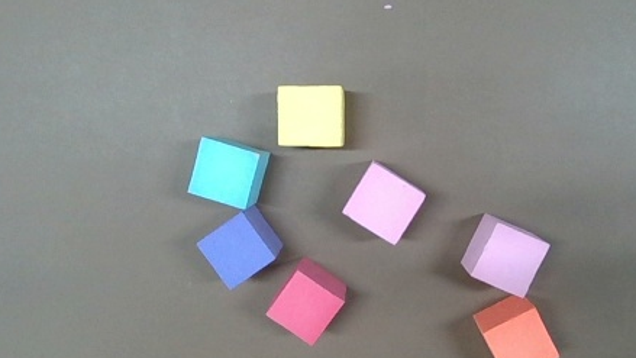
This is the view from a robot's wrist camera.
[INFO] estimated width of the pale pink block at <506, 254>: 7.1 centimeters
[INFO] grip width for the light blue block at <229, 170>: 6.7 centimeters
[INFO] camera-to-yellow block at <312, 109> distance: 55.4 centimeters
[INFO] 3D dist the light blue block at <229, 170> to the pale pink block at <506, 254>: 29.2 centimeters
[INFO] the yellow block at <312, 109> measured width: 6.4 centimeters
